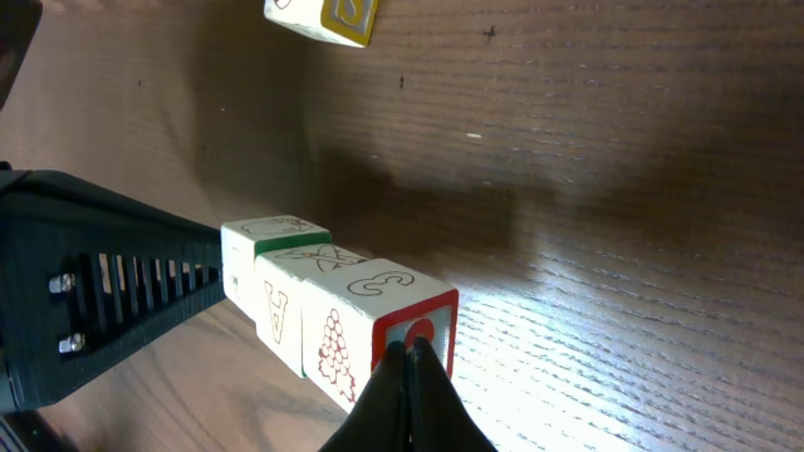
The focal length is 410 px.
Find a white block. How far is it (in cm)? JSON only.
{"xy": [255, 236], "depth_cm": 13.5}
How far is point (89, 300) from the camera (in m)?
0.13
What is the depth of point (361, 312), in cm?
9.1
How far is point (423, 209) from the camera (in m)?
0.16
